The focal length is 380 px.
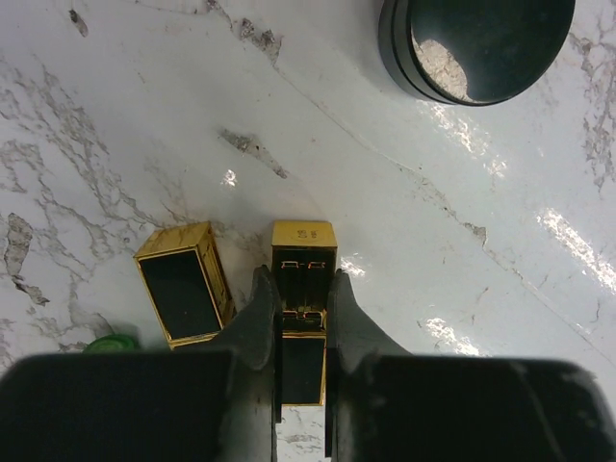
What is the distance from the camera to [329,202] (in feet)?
0.483

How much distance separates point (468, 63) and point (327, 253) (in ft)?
0.232

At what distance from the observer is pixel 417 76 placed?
10.5cm

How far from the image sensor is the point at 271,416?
10.4 cm

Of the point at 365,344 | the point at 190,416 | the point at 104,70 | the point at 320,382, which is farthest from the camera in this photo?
the point at 320,382

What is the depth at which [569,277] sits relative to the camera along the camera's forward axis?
16.9 centimetres

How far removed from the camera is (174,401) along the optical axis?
0.040 meters

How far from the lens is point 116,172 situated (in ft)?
0.449

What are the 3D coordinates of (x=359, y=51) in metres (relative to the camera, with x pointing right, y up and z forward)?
(0.016, 0.061, 0.127)

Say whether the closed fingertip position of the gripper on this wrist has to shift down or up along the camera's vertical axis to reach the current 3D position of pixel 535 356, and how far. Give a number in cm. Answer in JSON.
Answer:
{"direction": "down", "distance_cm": 4.3}

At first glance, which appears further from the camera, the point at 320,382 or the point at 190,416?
the point at 320,382

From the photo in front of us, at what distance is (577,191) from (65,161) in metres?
0.198

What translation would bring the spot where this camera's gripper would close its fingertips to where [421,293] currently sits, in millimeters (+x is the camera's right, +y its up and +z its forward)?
(49, -8, 17)

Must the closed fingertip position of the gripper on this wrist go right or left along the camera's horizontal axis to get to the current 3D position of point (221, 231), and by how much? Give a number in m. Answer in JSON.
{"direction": "left", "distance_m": 0.034}

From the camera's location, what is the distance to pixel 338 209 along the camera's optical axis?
14.9 cm

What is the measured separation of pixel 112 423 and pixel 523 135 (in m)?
0.157

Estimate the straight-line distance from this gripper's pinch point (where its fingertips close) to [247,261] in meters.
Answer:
0.027

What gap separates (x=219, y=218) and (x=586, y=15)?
0.148 metres

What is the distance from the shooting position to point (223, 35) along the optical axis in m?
0.123

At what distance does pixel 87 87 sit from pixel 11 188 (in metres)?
0.049

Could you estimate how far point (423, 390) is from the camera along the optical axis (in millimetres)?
44

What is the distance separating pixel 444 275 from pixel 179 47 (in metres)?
0.135

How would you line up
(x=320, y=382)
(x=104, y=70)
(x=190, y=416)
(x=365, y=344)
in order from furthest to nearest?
1. (x=320, y=382)
2. (x=104, y=70)
3. (x=365, y=344)
4. (x=190, y=416)

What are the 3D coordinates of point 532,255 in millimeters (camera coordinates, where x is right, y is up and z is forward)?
(96, -10, 163)

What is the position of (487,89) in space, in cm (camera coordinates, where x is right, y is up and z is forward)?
(4.8, 4.0, 10.4)

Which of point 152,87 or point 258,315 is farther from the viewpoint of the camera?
point 152,87
